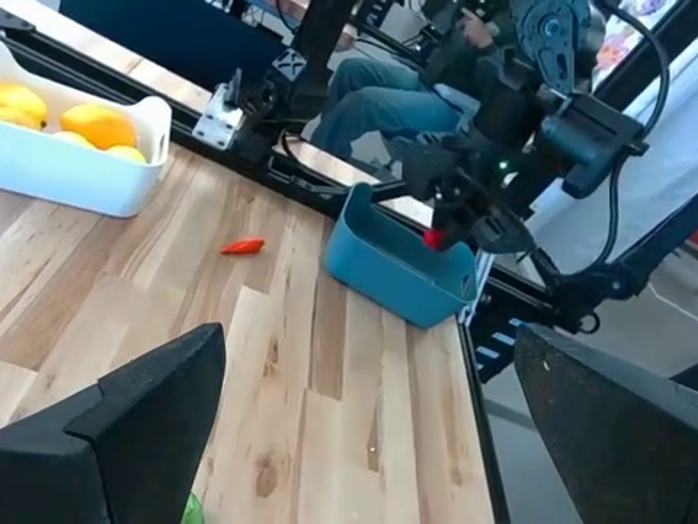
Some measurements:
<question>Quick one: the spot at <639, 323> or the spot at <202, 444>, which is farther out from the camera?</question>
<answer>the spot at <639, 323></answer>
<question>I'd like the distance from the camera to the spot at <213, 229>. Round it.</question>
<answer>0.56m</answer>
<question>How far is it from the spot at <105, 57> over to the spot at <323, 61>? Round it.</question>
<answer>0.34m</answer>
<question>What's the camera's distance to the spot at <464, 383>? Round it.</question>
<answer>0.61m</answer>
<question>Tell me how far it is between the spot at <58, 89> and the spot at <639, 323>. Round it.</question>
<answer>3.89m</answer>
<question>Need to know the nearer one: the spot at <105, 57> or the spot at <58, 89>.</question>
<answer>the spot at <58, 89></answer>
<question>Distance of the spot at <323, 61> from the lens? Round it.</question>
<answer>0.60m</answer>
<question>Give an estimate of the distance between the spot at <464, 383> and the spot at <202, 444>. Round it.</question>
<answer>0.56m</answer>
